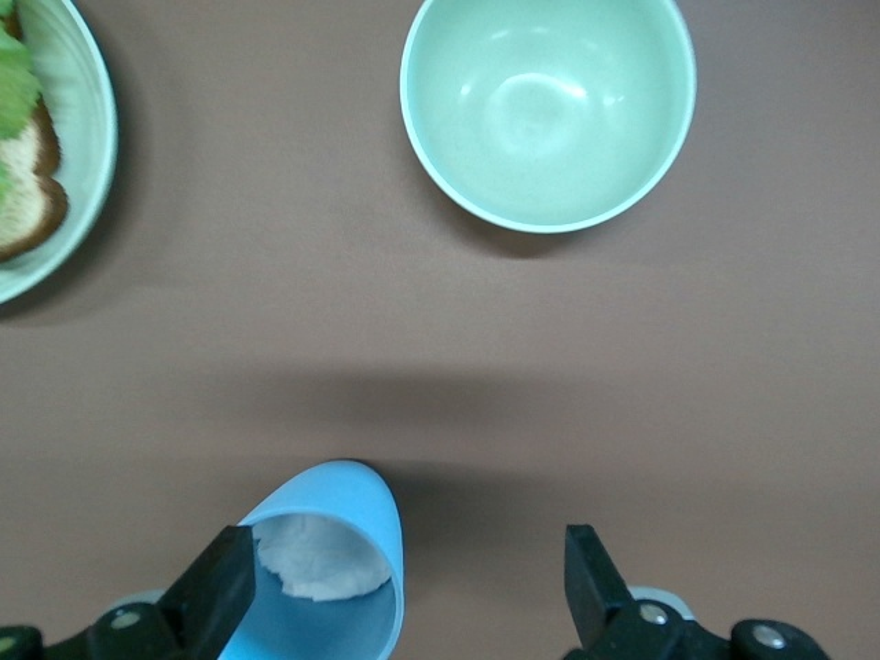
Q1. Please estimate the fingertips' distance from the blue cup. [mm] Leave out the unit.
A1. 129

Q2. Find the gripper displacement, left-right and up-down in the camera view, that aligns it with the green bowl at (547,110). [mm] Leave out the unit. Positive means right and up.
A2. [65, 171]

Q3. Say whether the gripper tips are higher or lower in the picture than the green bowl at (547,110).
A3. lower

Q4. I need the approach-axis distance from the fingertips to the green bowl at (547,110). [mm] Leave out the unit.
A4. 134

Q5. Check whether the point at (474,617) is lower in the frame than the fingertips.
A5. yes

